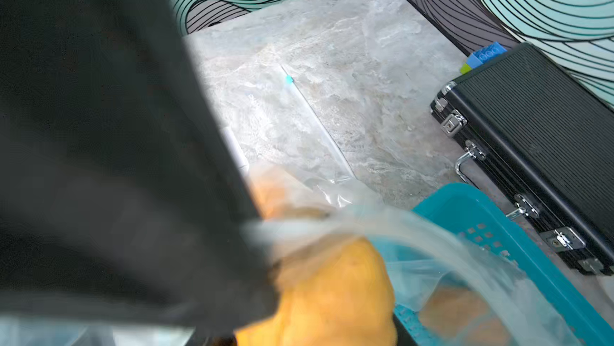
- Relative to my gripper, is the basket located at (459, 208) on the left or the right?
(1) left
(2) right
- 2
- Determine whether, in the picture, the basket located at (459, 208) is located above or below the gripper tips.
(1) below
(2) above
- 2
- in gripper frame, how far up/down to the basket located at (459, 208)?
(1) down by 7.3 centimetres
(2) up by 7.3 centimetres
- 1
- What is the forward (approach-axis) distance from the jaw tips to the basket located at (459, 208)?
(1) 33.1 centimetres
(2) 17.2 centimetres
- 2
